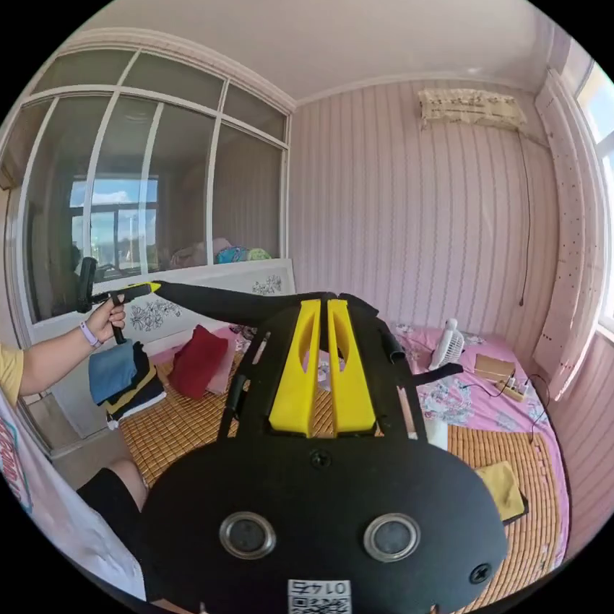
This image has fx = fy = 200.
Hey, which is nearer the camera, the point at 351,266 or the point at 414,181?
point at 414,181
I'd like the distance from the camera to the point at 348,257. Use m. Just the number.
1.93
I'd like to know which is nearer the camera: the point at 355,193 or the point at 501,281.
point at 501,281
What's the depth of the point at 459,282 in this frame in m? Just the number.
1.37
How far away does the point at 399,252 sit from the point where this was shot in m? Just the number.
1.62
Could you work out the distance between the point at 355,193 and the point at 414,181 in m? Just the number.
0.57
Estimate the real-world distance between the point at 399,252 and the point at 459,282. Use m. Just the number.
0.59
